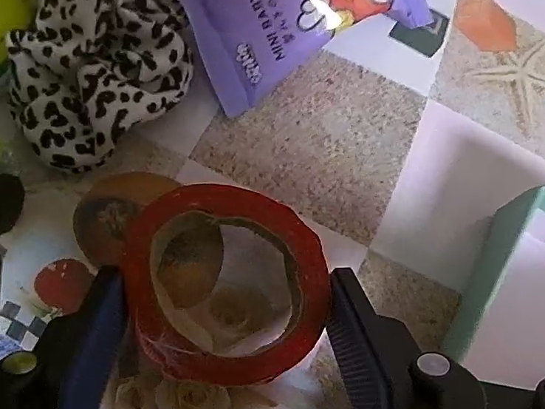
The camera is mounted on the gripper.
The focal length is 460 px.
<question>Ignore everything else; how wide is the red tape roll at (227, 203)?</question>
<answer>Roughly 5.2 cm.</answer>
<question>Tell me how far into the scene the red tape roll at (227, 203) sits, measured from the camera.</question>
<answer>Roughly 12.0 cm.</answer>
